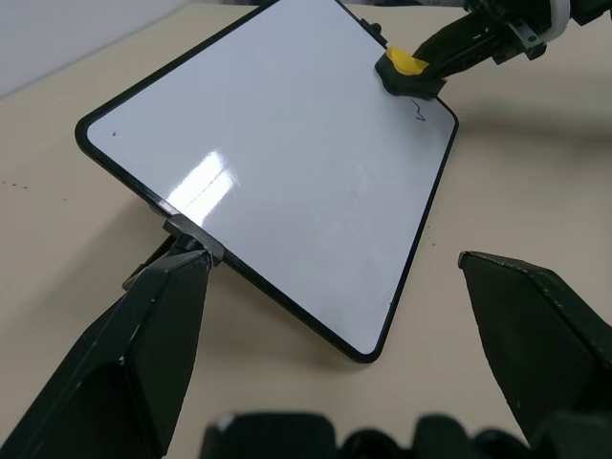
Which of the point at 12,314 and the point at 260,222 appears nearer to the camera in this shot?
the point at 260,222

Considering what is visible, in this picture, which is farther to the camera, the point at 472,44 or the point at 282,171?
the point at 472,44

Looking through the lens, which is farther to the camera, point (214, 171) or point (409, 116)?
point (409, 116)

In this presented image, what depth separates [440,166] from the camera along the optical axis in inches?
12.77

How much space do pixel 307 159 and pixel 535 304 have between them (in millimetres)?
195

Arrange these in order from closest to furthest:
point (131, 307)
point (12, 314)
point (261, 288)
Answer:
1. point (131, 307)
2. point (261, 288)
3. point (12, 314)

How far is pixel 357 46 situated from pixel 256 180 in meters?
0.192

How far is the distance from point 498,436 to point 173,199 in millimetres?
171

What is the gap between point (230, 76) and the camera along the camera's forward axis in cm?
24.3

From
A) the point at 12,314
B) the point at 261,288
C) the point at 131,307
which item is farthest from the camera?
the point at 12,314

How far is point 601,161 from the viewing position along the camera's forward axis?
1.043ft

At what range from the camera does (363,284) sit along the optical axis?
235mm

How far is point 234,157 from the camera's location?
0.220m

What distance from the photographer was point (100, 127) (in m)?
0.185

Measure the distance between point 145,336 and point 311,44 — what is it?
29.5 centimetres

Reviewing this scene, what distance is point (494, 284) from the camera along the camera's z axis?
8.5 centimetres

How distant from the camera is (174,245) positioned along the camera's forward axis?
0.184 meters

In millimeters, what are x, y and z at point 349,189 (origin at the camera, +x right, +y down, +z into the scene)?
(30, -30, 260)

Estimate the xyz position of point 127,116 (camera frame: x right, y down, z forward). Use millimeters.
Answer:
(-94, -62, 195)

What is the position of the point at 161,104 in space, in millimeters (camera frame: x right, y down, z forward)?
(-81, -72, 208)

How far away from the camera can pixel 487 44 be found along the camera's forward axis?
0.954ft

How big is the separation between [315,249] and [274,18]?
7.53 inches

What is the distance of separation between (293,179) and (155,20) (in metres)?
0.688
